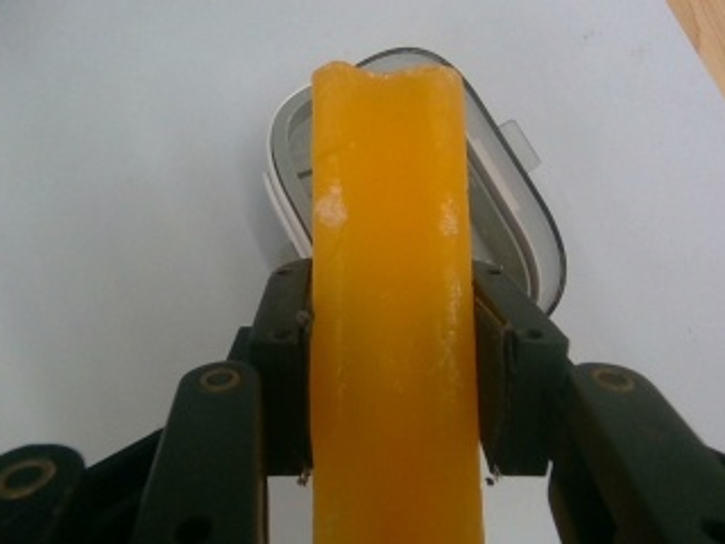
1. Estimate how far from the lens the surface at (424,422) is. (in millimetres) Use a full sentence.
The z-distance from the camera to the surface at (424,422) is 83 millimetres.
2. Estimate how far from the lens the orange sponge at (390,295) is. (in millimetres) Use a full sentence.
The z-distance from the camera to the orange sponge at (390,295) is 86 millimetres.
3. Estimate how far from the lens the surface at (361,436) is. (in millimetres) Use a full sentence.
The z-distance from the camera to the surface at (361,436) is 82 millimetres.
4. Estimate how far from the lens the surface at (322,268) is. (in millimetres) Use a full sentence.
The z-distance from the camera to the surface at (322,268) is 89 millimetres.
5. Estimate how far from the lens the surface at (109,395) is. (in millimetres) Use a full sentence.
The z-distance from the camera to the surface at (109,395) is 206 millimetres.
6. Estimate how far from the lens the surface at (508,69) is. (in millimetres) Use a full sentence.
The z-distance from the camera to the surface at (508,69) is 257 millimetres.
